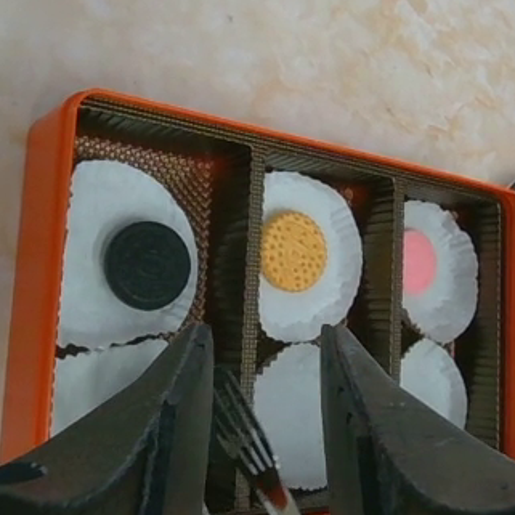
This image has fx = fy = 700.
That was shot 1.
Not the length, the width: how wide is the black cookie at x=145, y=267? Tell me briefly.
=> For the black cookie at x=145, y=267, the width is 4.6 cm.
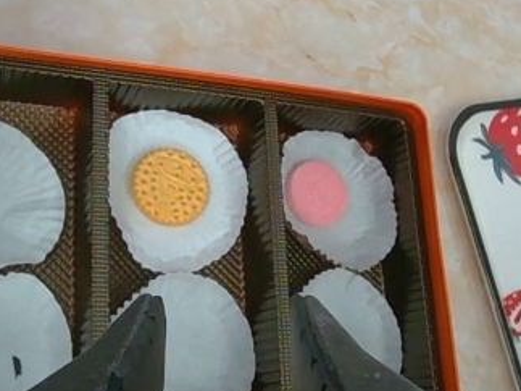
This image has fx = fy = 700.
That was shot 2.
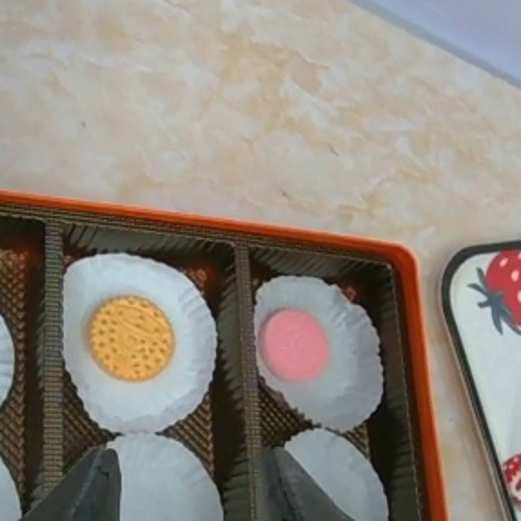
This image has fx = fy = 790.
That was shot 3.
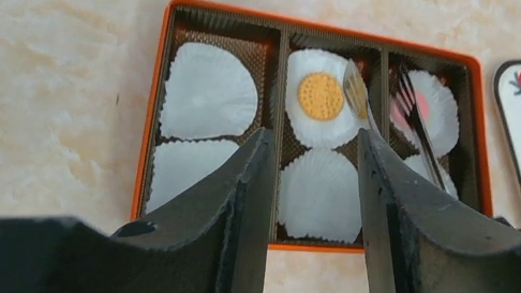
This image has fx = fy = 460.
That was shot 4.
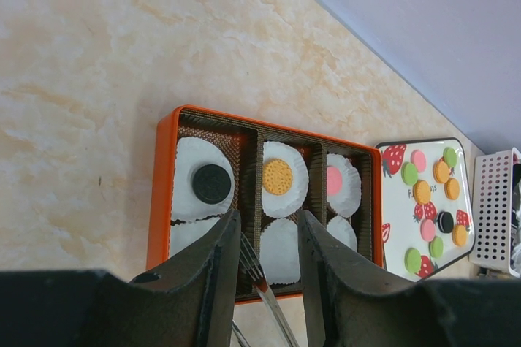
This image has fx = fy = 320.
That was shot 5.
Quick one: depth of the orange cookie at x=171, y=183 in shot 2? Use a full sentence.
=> The orange cookie at x=171, y=183 in shot 2 has a depth from the camera of 42.2 cm.
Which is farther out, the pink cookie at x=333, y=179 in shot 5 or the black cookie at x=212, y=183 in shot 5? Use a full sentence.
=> Of the pink cookie at x=333, y=179 in shot 5 and the black cookie at x=212, y=183 in shot 5, the more remote from the camera is the pink cookie.
